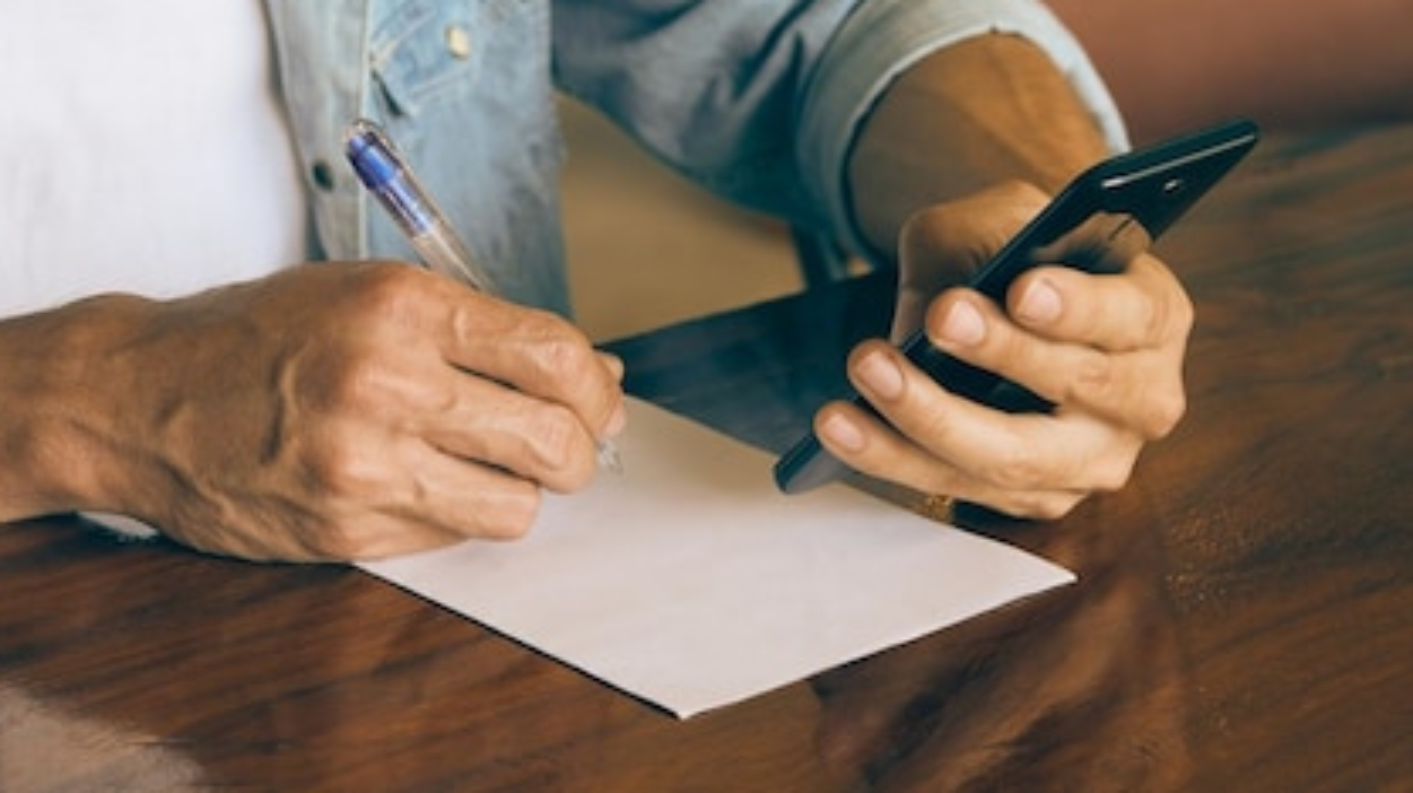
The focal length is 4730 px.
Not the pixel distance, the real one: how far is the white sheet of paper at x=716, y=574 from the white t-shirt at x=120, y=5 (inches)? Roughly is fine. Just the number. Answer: 16
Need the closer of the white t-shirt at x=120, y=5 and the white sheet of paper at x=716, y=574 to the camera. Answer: white sheet of paper
